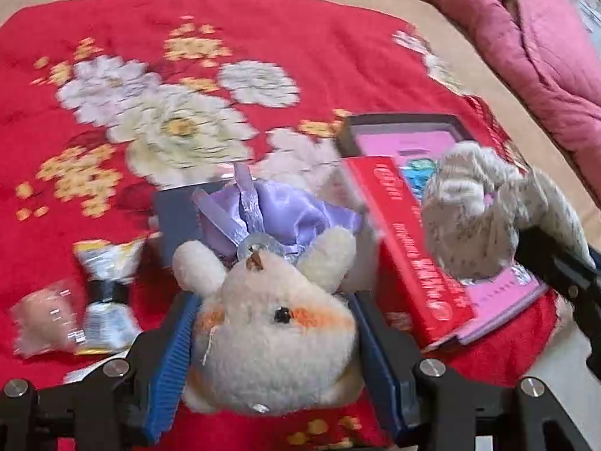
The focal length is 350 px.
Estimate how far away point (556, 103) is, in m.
0.608
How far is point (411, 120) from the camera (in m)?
0.481
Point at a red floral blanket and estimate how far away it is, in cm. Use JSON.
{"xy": [98, 102], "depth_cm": 40.6}
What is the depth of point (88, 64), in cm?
43.4
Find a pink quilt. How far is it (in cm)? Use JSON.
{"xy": [543, 53], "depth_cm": 66.9}
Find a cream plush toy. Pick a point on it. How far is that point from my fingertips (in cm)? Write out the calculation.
Where the fingertips would meet: at (275, 299), depth ~ 13.1 cm
Cream plush toy: at (274, 339), depth ~ 9.3 cm
Ahead = object depth - fingertip depth = 9.3 - 13.1 = -3.8 cm
Right of the fingertips ~ 0.0 cm
Down from the fingertips ~ 0.2 cm
Straight-line distance = sqrt(ahead**2 + right**2 + down**2) = sqrt((-3.8)**2 + 0.0**2 + 0.2**2) = 3.8 cm
